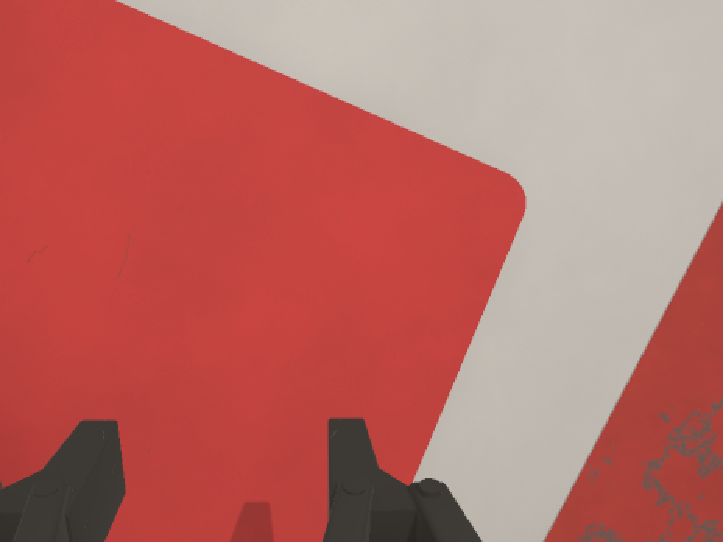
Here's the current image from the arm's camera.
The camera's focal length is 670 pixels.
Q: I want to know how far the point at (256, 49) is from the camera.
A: 237 millimetres
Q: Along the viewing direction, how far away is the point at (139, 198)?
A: 233 millimetres
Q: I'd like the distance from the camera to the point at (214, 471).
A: 246 millimetres
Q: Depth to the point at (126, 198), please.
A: 232 millimetres
